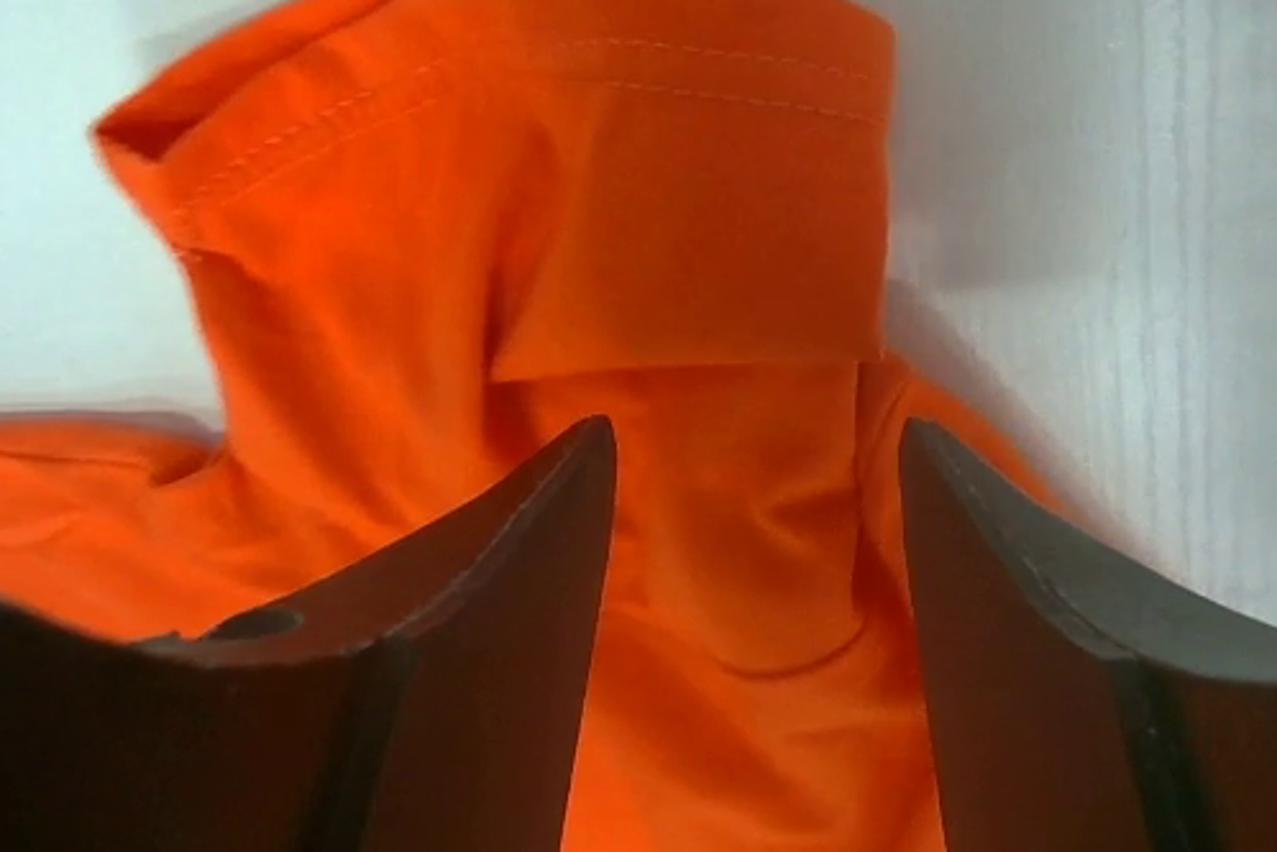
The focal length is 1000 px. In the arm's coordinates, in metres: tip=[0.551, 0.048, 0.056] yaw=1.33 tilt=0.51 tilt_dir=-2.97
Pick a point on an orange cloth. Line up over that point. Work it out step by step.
Orange cloth: at (479, 203)
Where the gripper would land: (773, 396)
Gap right in the image ≈ -0.052 m
Gap up in the image ≈ 0.028 m
Image right, in the arm's axes = (cos(yaw), sin(yaw)) = (cos(1.33), sin(1.33)) = (0.238, 0.971)
Image up, in the arm's axes = (-sin(yaw), cos(yaw)) = (-0.971, 0.238)
Move = gap right * image right + gap up * image up = -0.052 * (0.238, 0.971) + 0.028 * (-0.971, 0.238) = (-0.040, -0.044) m
Goal = tip + move = (0.551, 0.048) + (-0.040, -0.044) = (0.511, 0.004) m
Distance to move = sqrt((-0.040)^2 + (-0.044)^2) = 0.059 m
Lined up to begin with (within 0.02 m)? 0.059 >= 0.02, so no
